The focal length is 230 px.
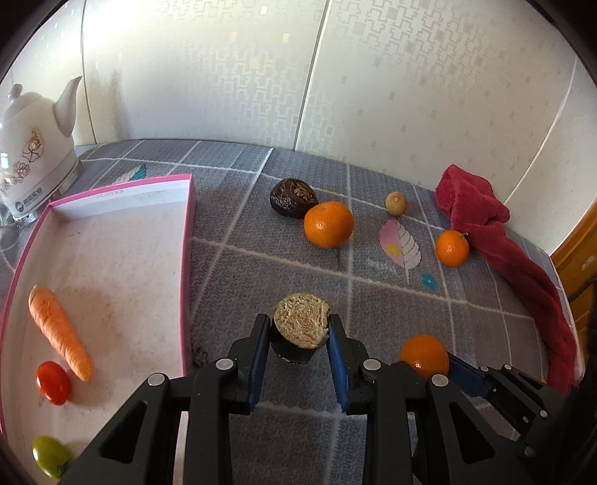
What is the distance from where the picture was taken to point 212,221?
187 millimetres

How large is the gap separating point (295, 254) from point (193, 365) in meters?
0.111

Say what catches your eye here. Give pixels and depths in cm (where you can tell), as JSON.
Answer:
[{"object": "pink tray", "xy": [184, 238], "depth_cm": 13.4}, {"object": "green fruit", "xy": [50, 456]}, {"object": "white kettle", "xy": [31, 149]}, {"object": "carrot", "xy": [60, 331]}, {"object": "red tomato", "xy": [53, 382]}]

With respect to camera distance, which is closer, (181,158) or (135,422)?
(135,422)

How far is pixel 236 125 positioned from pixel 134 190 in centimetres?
16.9

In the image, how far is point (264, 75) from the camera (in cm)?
20.8

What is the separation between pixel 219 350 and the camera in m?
0.126

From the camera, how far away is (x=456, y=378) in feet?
0.361

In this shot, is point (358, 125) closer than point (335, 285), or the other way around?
point (335, 285)

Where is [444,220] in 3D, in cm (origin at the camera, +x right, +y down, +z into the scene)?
(19.5, -5.2, 25.6)

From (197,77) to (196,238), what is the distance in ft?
0.739

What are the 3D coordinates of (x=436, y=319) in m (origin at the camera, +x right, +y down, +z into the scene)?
(0.120, 0.051, 0.166)

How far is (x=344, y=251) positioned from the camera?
0.192 meters

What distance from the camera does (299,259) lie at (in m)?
0.179

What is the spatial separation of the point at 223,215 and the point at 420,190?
27.1 centimetres

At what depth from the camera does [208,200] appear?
0.660ft

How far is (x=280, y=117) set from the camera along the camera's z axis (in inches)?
10.04

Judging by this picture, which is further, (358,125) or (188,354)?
(358,125)
